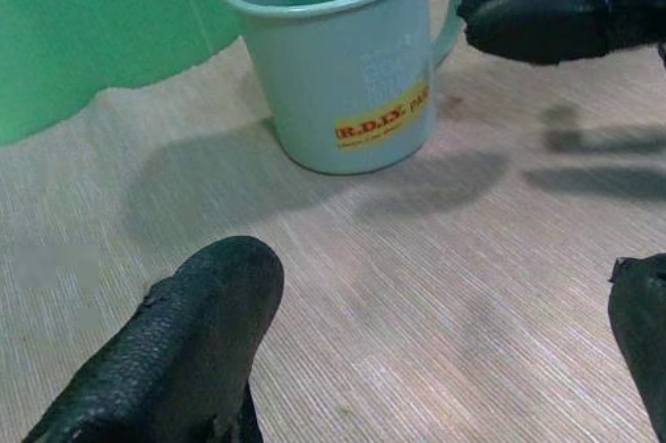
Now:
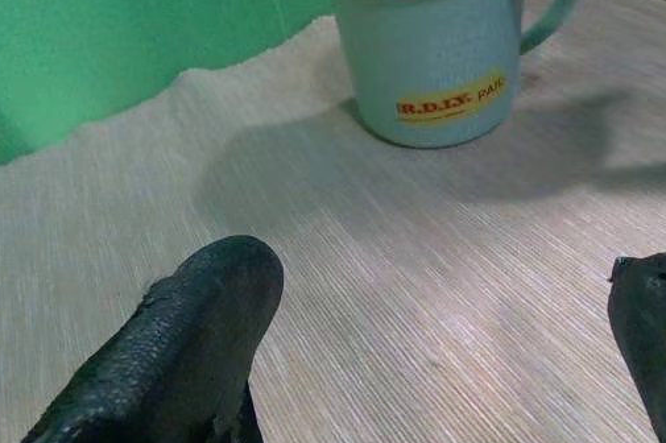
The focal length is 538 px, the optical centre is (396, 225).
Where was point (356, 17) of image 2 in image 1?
[266, 49]
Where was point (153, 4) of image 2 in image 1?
[63, 22]
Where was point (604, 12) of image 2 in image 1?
hidden
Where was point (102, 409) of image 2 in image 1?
on the gripper
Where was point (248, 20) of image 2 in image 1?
[169, 36]
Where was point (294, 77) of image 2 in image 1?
[217, 96]
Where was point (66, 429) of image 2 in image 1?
on the gripper
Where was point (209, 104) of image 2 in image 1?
[127, 126]
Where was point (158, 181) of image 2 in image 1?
[71, 212]
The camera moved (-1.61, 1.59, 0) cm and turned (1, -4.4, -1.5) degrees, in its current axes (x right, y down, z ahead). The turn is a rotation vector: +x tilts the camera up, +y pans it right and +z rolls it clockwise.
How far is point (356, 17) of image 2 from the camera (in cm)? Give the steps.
Match in image 1: (266, 49)
Lens distortion: small
Corrected for the turn = (266, 49) rotated by (-1, 4.4, 1.5) degrees = (314, 59)
Disparity in x = 314 - 356 = -42 px
Pixels from centre = 314 - 396 = -82 px
Depth = (focal length * move right - pixels from centre * move ahead) / disparity = (538 * (-1.61) - (-82) * 0) / (-42) = (-866.18 - 0) / (-42) = -866.18 / (-42) = 20.6 cm
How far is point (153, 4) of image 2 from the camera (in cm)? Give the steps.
Match in image 1: (63, 22)
Lens distortion: small
Corrected for the turn = (63, 22) rotated by (-1, 4.4, 1.5) degrees = (124, 33)
Disparity in x = 124 - 153 = -29 px
Pixels from centre = 124 - 396 = -272 px
Depth = (focal length * move right - pixels from centre * move ahead) / disparity = (538 * (-1.61) - (-272) * 0) / (-29) = (-866.18 - 0) / (-29) = -866.18 / (-29) = 29.9 cm
